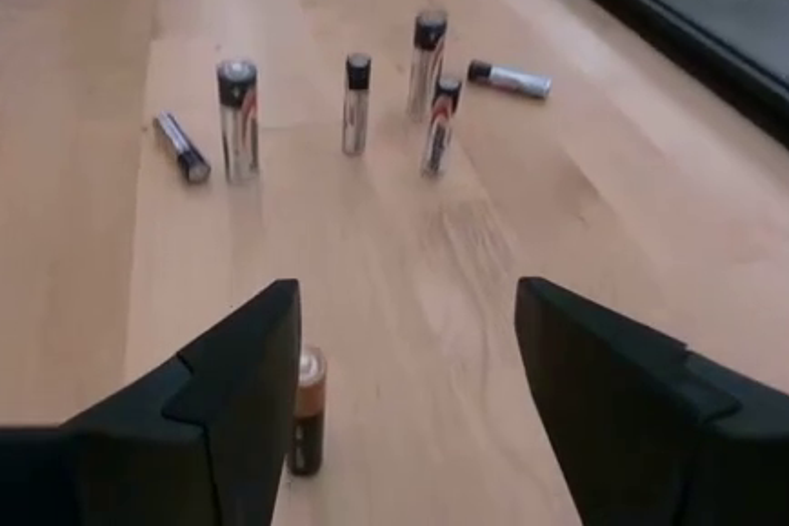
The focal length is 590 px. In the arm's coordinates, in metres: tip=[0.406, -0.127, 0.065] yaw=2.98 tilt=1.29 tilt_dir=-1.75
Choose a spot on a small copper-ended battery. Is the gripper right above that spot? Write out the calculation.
Small copper-ended battery: at (306, 452)
Going straight down, the gripper lands at: (377, 482)
Gap right in the image ≈ -0.018 m
Gap up in the image ≈ 0.000 m
Image right, in the arm's axes = (cos(yaw), sin(yaw)) = (cos(2.98), sin(2.98)) = (-0.987, 0.161)
Image up, in the arm's axes = (-sin(yaw), cos(yaw)) = (-0.161, -0.987)
Move = gap right × image right + gap up × image up = -0.018 × (-0.987, 0.161) + 0.000 × (-0.161, -0.987) = (0.018, -0.003) m
Target = tip + move = (0.406, -0.127) + (0.018, -0.003) = (0.424, -0.130) m
Distance to move = √(0.018² + (-0.003)²) = 0.018 m
Lined up (within 0.02 m)? 0.018 < 0.02, so yes
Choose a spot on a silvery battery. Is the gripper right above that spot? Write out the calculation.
Silvery battery: at (431, 19)
Going straight down, the gripper lands at: (377, 482)
Gap right in the image ≈ 0.025 m
Gap up in the image ≈ 0.172 m
Image right, in the arm's axes = (cos(yaw), sin(yaw)) = (cos(2.98), sin(2.98)) = (-0.987, 0.161)
Image up, in the arm's axes = (-sin(yaw), cos(yaw)) = (-0.161, -0.987)
Move = gap right × image right + gap up × image up = 0.025 × (-0.987, 0.161) + 0.172 × (-0.161, -0.987) = (-0.052, -0.166) m
Target = tip + move = (0.406, -0.127) + (-0.052, -0.166) = (0.354, -0.293) m
Distance to move = √((-0.052)² + (-0.166)²) = 0.174 m
Lined up (within 0.02 m)? 0.174 ≥ 0.02, so no
